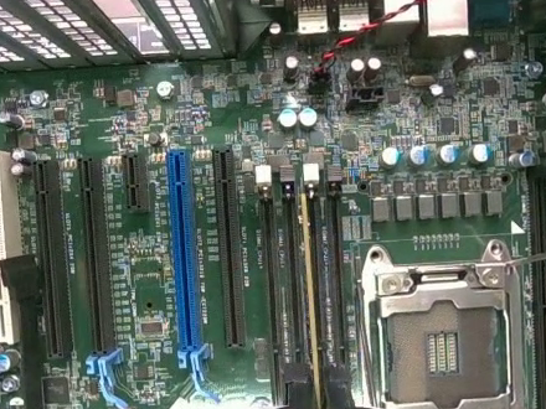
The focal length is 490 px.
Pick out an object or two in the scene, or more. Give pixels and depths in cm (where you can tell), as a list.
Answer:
- ram (310, 296)
- processor socket (444, 345): 22.4 cm

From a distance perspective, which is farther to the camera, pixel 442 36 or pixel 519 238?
pixel 519 238

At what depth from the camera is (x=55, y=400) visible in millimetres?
231

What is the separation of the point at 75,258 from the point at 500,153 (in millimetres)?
206

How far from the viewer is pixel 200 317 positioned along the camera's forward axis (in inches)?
8.93

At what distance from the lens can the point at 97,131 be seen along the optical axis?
0.232m

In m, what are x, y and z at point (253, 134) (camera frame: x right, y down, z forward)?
(-0.009, -0.032, 0.229)

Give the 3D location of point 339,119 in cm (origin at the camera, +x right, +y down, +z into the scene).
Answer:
(3.1, -3.9, 22.8)

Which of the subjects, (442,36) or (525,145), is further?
(525,145)

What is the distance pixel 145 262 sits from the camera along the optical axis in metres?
0.230

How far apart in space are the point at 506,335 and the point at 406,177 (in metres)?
0.087

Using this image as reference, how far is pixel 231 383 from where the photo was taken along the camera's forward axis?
227 mm

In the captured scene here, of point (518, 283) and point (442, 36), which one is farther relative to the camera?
point (518, 283)

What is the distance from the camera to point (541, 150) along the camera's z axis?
22.1 centimetres

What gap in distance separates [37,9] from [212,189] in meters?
0.099

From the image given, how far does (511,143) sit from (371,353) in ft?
0.388

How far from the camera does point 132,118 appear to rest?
232 mm

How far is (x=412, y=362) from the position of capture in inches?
8.76
